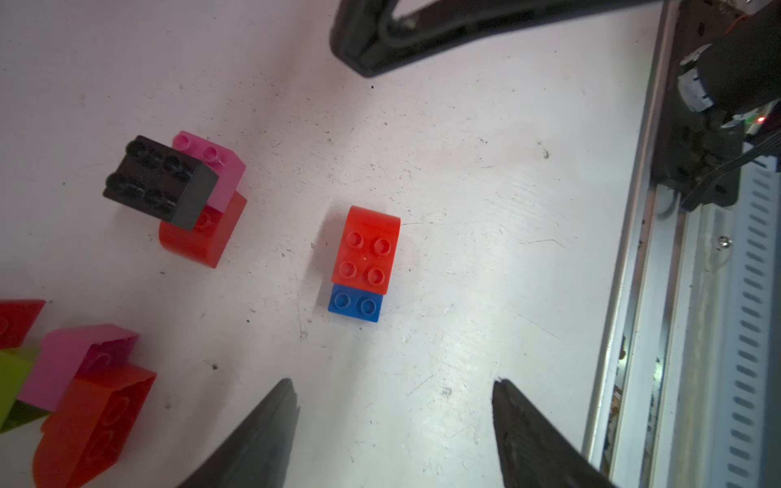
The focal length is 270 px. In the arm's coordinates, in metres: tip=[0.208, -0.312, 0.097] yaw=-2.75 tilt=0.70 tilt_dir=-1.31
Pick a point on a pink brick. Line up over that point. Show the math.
Pink brick: pixel (221, 158)
Going straight down, the gripper lands at: (377, 353)
Error right in the picture: about -0.090 m
Error up in the picture: about 0.104 m
Picture right, in the arm's axes = (cos(yaw), sin(yaw)) = (cos(-2.75), sin(-2.75)) = (-0.924, -0.382)
Picture up, in the arm's axes = (-sin(yaw), cos(yaw)) = (0.382, -0.924)
Move = error right * picture right + error up * picture up = -0.090 * (-0.924, -0.382) + 0.104 * (0.382, -0.924) = (0.123, -0.062) m
New position = tip + move = (0.208, -0.312) + (0.123, -0.062) = (0.331, -0.374) m
Length of the move = sqrt(0.123^2 + (-0.062)^2) = 0.138 m
Lined up already (within 0.02 m)? 0.138 >= 0.02, so no
